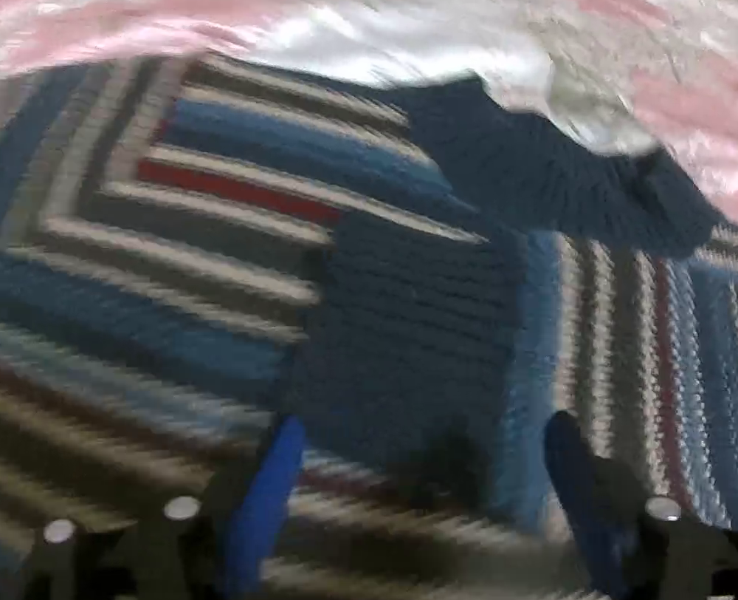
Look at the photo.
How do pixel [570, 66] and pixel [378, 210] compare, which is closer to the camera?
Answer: Pixel [378, 210] is nearer.
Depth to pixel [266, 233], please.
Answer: It's about 15.6 cm away.
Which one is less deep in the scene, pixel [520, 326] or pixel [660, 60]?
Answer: Pixel [520, 326] is nearer.
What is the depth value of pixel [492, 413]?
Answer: 13.6 cm.
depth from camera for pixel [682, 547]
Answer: It's about 5.7 cm away.
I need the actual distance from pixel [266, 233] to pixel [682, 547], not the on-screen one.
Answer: About 15.0 cm, straight-line.
